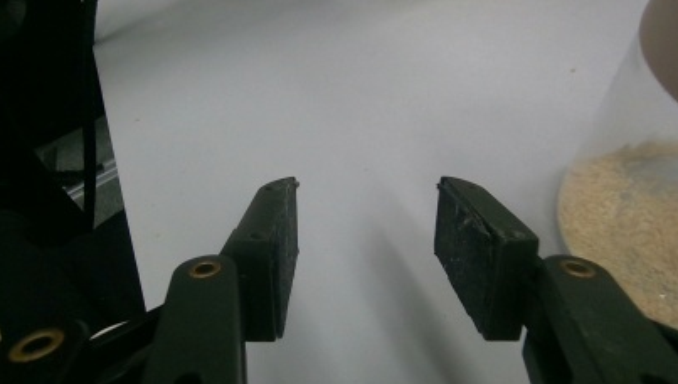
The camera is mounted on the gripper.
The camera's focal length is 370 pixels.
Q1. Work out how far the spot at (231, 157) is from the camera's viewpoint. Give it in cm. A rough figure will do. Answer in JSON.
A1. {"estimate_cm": 20}

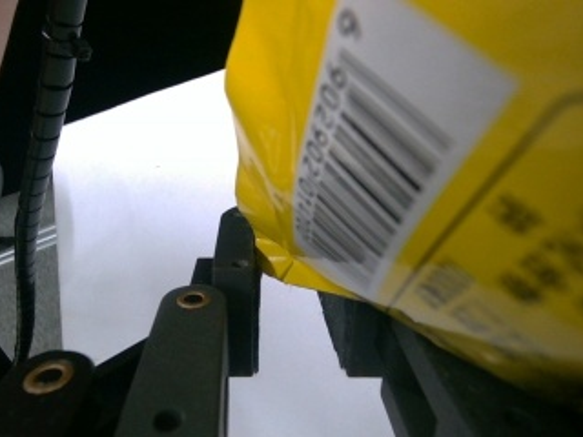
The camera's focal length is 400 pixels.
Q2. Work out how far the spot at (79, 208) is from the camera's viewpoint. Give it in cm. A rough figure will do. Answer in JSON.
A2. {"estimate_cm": 29}

